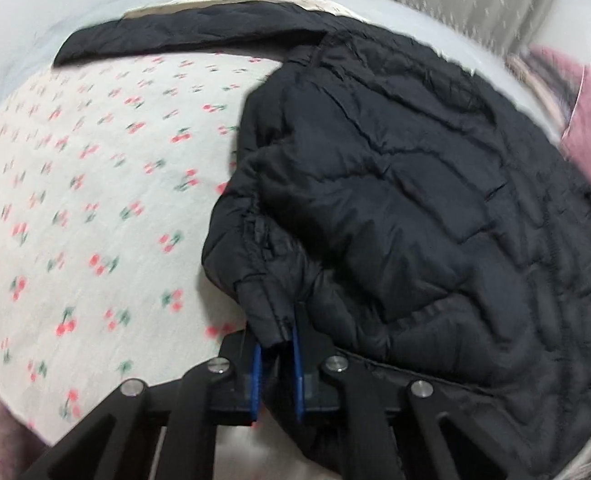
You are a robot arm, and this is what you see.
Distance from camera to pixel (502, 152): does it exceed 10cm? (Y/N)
Y
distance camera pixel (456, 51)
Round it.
58cm
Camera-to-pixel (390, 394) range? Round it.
7cm
